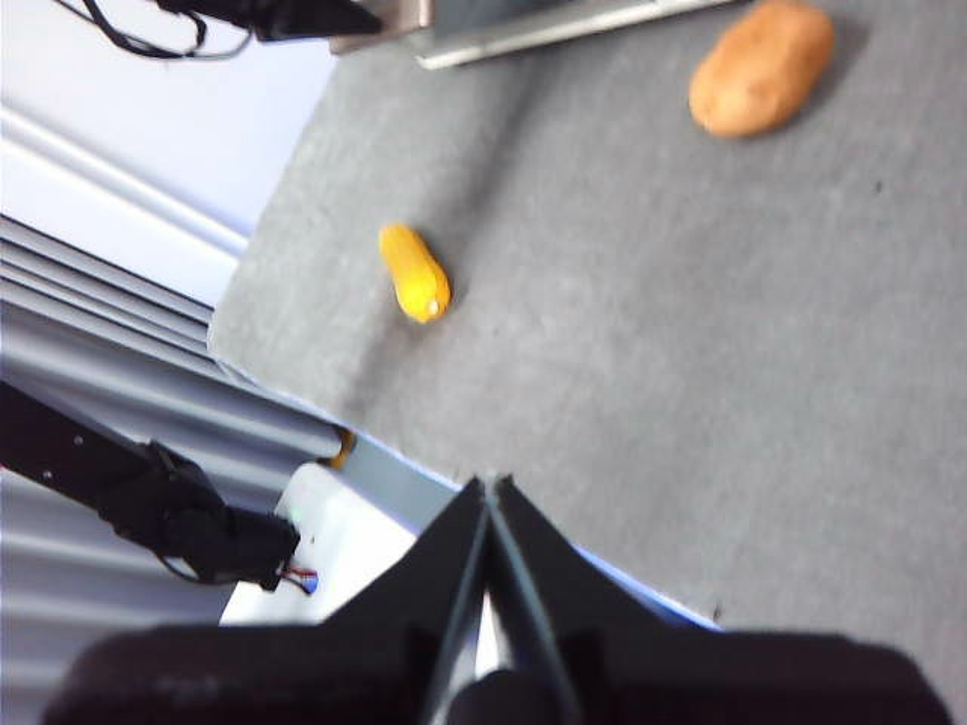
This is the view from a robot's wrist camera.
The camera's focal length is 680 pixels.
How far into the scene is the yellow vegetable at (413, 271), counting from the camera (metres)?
0.577 m

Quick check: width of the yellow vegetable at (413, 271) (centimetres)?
4.7 cm

